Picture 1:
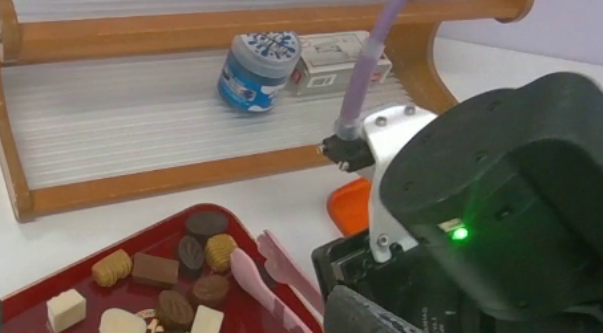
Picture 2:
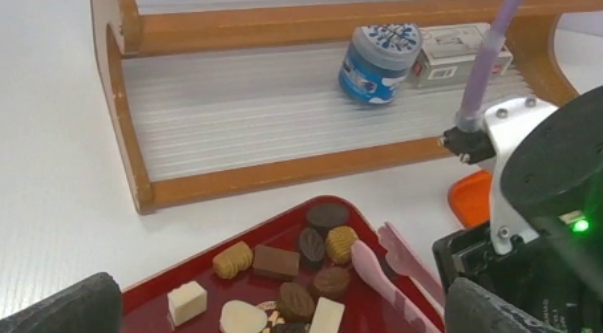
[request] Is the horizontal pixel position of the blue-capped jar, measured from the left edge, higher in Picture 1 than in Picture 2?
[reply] No
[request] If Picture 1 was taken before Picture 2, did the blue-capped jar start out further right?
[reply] No
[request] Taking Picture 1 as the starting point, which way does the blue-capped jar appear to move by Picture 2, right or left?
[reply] Right
